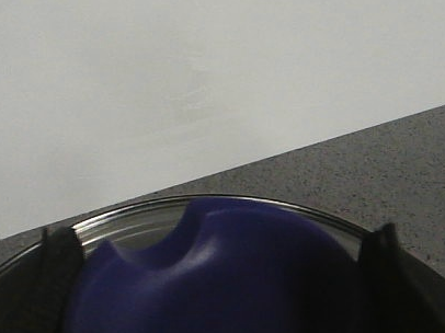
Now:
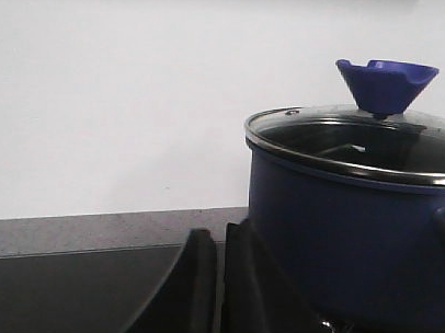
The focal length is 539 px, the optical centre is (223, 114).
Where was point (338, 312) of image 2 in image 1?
out of view
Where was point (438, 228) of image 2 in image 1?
out of view
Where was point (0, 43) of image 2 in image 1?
out of view
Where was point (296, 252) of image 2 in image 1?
out of view
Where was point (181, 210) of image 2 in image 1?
out of view
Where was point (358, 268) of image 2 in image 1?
out of view
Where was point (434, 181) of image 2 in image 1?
out of view
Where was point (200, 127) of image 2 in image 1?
out of view
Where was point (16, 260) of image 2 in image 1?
out of view
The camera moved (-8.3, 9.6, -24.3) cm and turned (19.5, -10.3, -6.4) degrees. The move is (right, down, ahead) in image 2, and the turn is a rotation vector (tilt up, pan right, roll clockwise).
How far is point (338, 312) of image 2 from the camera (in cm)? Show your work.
Match in image 1: out of view, so can't triangulate
Estimated depth: about 28.9 cm
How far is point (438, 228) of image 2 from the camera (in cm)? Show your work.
Match in image 1: out of view, so can't triangulate
Estimated depth: about 26.5 cm
